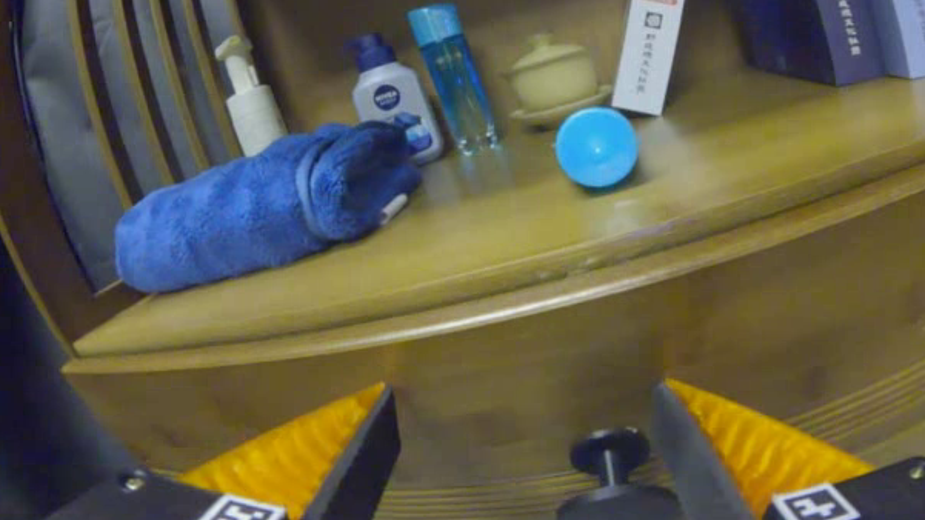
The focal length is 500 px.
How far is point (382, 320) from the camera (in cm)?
14.9
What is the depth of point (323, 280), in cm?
18.2
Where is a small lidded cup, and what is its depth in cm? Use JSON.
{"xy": [553, 77], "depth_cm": 36.1}
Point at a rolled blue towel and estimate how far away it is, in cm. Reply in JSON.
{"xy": [254, 205], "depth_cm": 20.7}
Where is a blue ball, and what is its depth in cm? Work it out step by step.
Position in the image: (597, 146)
Endpoints: (560, 164), (634, 134)
Size in pixels = sqrt((634 - 560)**2 + (164 - 134)**2) = 80 px
Actual size ~ 3.1 cm
Depth = focal length * actual size / size in pixels = 500 * 3.1 / 80 = 19.4 cm
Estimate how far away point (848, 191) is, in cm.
13.4
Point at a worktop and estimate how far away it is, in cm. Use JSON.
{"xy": [762, 143], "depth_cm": 18.4}
